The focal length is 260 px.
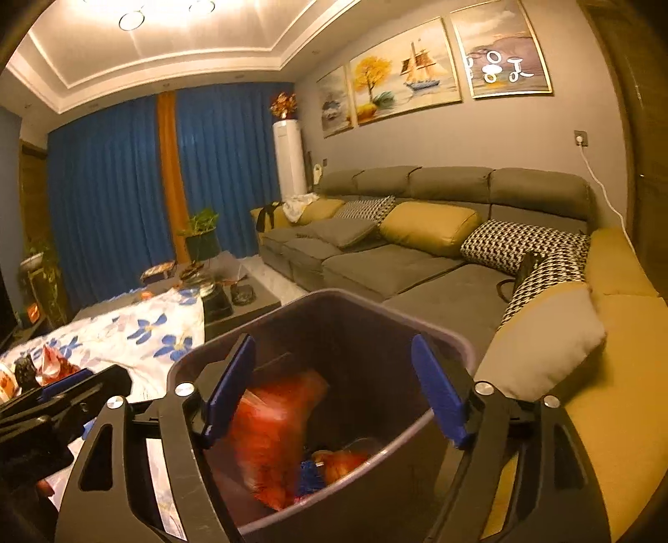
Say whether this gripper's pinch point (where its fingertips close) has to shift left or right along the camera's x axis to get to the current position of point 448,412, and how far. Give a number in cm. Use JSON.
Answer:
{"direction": "right", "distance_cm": 3.8}

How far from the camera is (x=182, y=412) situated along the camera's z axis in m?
0.06

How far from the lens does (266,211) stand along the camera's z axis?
2.62 m

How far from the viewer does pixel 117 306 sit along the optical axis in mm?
2092

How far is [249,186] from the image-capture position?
9.984 feet

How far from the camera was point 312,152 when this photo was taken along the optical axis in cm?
312.3

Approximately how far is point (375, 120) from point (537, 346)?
2.35m

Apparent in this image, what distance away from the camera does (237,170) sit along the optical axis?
2.91m

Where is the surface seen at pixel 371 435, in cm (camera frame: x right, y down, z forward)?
(6.1, 25.2, 34.3)

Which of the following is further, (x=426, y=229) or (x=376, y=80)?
(x=376, y=80)

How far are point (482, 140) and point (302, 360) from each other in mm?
1746

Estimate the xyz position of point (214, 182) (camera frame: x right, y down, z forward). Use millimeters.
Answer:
(-1441, -1111, 2795)

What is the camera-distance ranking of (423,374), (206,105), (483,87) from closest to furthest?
1. (423,374)
2. (483,87)
3. (206,105)

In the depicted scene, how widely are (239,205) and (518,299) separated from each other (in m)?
3.13

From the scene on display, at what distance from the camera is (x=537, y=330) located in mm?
294

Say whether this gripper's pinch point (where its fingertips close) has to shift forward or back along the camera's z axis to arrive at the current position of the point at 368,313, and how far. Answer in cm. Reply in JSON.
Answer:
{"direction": "forward", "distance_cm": 13.5}

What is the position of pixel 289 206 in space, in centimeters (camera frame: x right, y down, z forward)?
(-44.5, -70.4, 262.1)

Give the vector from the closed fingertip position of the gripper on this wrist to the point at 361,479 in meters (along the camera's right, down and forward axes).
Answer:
(0.014, 0.068, -0.030)

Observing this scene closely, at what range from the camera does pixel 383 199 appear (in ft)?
5.96

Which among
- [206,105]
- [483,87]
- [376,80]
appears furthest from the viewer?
[206,105]

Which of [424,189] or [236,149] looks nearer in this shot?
[424,189]

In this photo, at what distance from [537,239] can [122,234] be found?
3.69 metres

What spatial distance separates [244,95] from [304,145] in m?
1.14

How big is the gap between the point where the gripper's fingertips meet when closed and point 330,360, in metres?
0.22

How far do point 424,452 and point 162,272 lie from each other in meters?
1.81

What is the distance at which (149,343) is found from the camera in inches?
13.65

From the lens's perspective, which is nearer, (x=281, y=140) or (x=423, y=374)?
(x=423, y=374)
